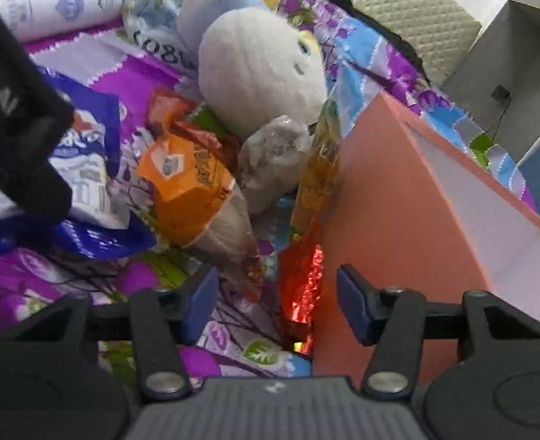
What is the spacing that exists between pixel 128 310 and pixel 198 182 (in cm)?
11.2

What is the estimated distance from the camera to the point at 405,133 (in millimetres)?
250

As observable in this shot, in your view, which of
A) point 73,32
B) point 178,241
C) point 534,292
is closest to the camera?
point 178,241

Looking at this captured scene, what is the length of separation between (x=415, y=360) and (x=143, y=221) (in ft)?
0.58

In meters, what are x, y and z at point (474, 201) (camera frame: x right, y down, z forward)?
(0.242, -0.018, 0.405)

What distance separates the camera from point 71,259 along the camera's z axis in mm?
172

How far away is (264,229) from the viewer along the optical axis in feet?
0.92

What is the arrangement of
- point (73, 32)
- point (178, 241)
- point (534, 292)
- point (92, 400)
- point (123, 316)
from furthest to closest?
point (534, 292) → point (73, 32) → point (178, 241) → point (123, 316) → point (92, 400)

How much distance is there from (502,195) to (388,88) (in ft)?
0.98

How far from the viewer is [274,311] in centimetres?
23.0

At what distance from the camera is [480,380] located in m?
0.05

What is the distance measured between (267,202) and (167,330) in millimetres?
204

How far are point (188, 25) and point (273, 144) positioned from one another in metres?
0.20

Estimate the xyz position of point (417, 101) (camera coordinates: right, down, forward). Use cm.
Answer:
(28.3, -22.1, 66.3)

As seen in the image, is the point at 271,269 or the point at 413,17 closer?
the point at 271,269

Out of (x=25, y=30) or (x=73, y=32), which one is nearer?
(x=25, y=30)

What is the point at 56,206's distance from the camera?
0.389 ft

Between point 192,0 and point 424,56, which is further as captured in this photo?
point 424,56

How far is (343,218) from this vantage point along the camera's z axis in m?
0.28

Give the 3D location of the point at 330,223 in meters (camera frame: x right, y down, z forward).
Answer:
(0.048, 0.003, 0.301)

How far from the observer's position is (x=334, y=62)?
21.77 inches

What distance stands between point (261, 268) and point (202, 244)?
0.04m

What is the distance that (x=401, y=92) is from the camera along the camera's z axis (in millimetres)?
602
